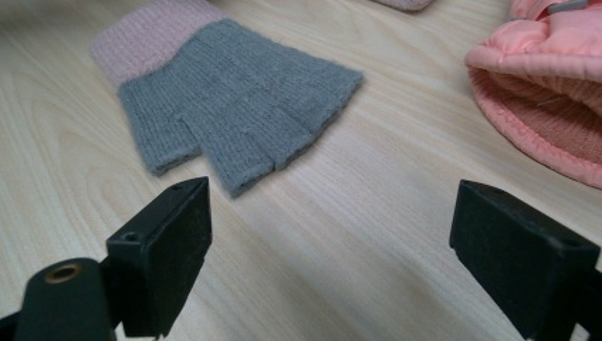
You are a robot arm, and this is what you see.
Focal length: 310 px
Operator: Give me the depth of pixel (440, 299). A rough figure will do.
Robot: 0.11 metres.
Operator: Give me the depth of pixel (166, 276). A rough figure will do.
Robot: 0.07 metres.
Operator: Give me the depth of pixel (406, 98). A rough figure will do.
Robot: 0.17 metres.
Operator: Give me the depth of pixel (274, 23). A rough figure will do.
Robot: 0.21 metres.
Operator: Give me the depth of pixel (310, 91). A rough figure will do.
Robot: 0.17 metres.
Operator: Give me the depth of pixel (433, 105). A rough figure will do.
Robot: 0.16 metres.
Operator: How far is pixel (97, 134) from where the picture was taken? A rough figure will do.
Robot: 0.18 metres.
